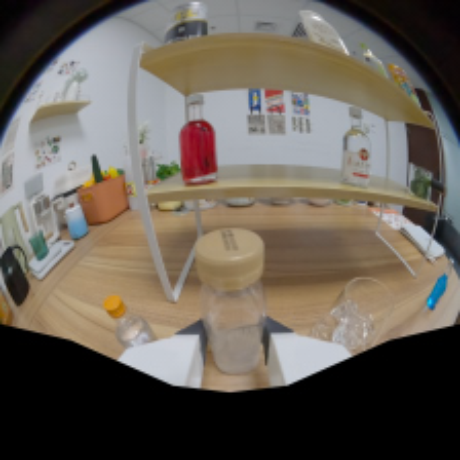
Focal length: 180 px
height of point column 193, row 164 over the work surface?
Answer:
7.2 inches
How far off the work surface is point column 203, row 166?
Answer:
7.1 inches
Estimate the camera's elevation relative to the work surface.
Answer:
7.8 inches
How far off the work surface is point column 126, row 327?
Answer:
3.1 inches
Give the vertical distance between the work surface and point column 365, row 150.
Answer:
8.1 inches
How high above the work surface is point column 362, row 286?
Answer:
2.7 inches
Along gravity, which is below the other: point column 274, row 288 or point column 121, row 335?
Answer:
point column 274, row 288
